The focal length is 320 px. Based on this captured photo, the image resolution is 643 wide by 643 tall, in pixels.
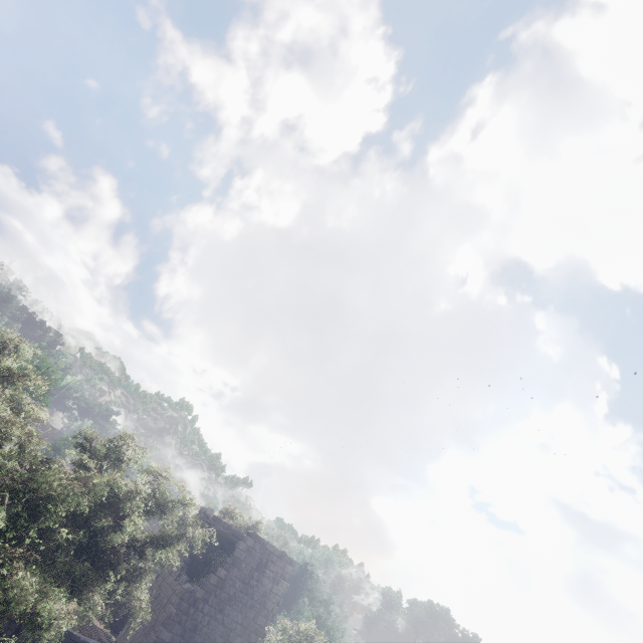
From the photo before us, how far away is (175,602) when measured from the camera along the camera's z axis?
17.8m

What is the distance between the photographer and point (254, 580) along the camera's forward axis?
20.0 meters

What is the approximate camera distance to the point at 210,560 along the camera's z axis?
2522 centimetres

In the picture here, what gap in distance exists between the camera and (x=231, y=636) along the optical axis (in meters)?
18.3

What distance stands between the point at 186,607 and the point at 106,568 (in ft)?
30.2

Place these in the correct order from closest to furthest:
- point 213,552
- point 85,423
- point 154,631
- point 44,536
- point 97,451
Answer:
point 44,536
point 97,451
point 154,631
point 213,552
point 85,423

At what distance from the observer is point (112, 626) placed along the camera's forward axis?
26.5m

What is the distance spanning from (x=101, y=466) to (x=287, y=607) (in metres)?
40.1

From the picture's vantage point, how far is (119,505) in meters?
11.2

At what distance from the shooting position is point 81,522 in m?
11.1

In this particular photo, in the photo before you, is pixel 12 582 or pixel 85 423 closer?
pixel 12 582

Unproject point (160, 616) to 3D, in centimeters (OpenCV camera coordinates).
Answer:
(-897, 1641, 1789)

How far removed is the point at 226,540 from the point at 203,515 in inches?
96.7

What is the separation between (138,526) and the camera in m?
12.1

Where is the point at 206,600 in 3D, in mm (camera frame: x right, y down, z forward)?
(-6552, 15880, 18312)

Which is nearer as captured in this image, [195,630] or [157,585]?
[195,630]

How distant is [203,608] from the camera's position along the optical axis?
1811cm

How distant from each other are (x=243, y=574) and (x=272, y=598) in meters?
2.57

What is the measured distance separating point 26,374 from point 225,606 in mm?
16701

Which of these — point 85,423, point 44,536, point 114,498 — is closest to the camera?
point 44,536

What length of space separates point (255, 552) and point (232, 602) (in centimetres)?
264

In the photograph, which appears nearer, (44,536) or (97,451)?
(44,536)

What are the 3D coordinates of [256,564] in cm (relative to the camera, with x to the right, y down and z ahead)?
(-412, 1541, 2042)
